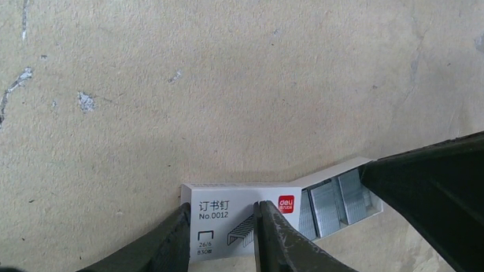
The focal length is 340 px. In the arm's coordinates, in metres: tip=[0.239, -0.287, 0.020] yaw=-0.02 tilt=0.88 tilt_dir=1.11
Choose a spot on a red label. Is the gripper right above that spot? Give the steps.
Red label: at (286, 200)
Going straight down, the gripper lands at: (228, 208)
Error right in the picture ≈ 0.026 m
Error up in the picture ≈ 0.003 m
Picture right, in the arm's axes = (cos(yaw), sin(yaw)) = (cos(-0.02), sin(-0.02)) = (1.000, -0.020)
Picture up, in the arm's axes = (-sin(yaw), cos(yaw)) = (0.020, 1.000)
Move = error right * picture right + error up * picture up = 0.026 * (1.000, -0.020) + 0.003 * (0.020, 1.000) = (0.026, 0.002) m
New position = tip + move = (0.239, -0.287) + (0.026, 0.002) = (0.265, -0.285) m
Distance to move = sqrt(0.026^2 + 0.002^2) = 0.026 m
Lined up (within 0.02 m)? 0.026 >= 0.02, so no
